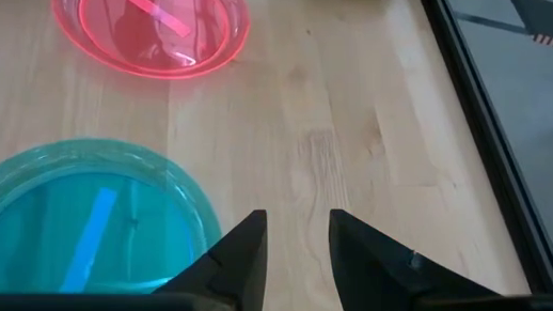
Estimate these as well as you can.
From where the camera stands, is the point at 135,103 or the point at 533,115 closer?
the point at 135,103

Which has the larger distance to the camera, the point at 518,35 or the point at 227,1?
the point at 518,35

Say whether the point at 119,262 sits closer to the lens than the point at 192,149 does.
yep

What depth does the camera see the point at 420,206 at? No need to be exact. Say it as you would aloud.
thirty centimetres

